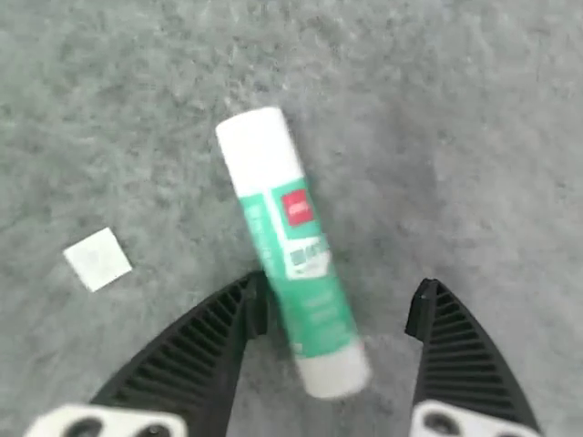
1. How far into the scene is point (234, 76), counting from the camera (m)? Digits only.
0.144
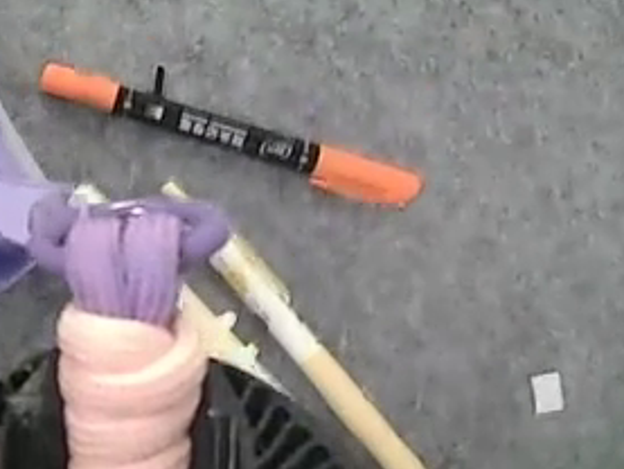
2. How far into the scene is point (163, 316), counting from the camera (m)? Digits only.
0.127
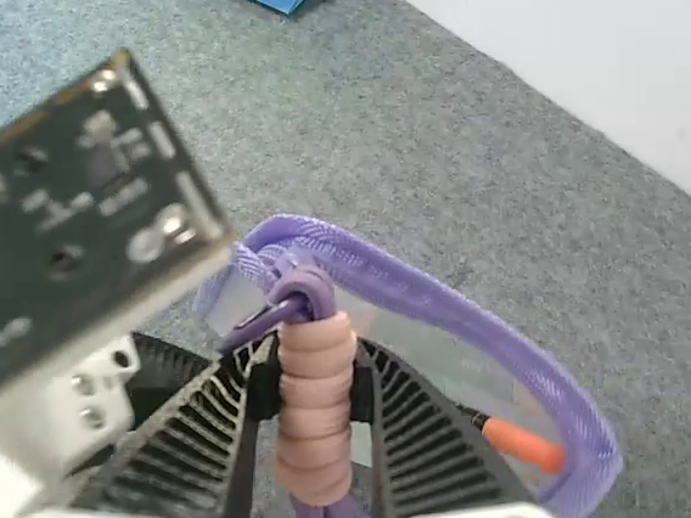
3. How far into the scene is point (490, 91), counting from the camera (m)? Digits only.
0.507
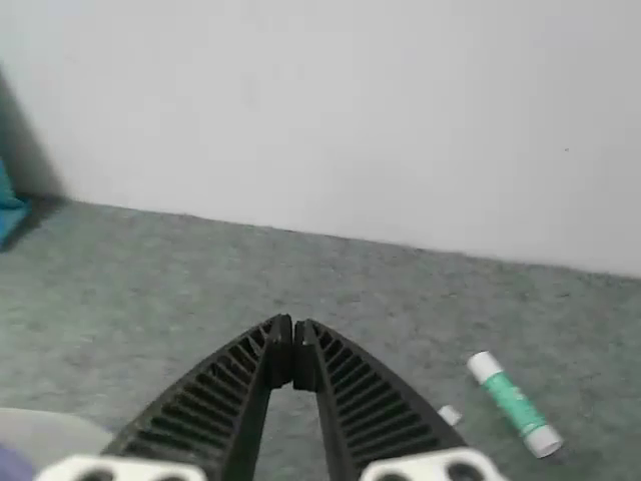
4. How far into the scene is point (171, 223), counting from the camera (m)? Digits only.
0.537
